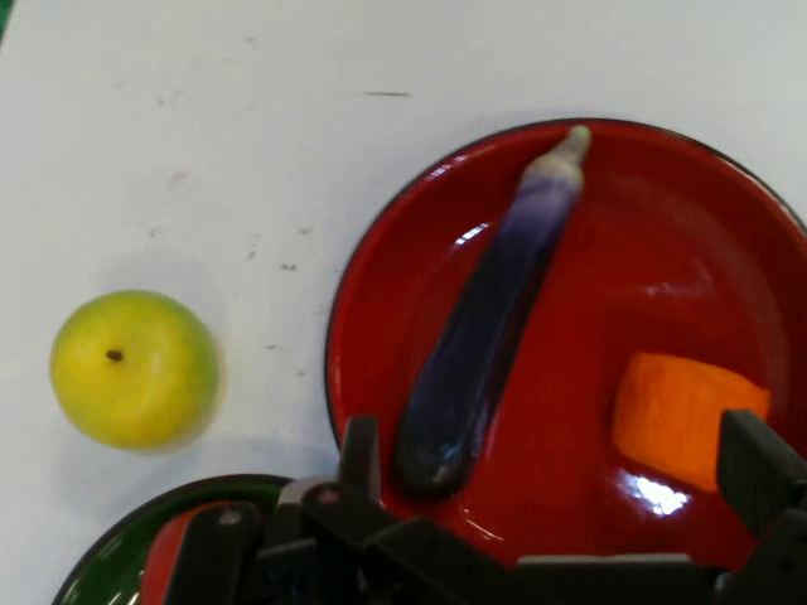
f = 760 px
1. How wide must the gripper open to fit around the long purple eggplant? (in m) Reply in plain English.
The breadth of the long purple eggplant is about 0.037 m.
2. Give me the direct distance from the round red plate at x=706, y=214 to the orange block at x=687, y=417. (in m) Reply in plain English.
A string stretched from the round red plate to the orange block would measure 0.122 m.
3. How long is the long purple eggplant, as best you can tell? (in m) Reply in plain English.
At its longest, the long purple eggplant measures roughly 0.187 m.
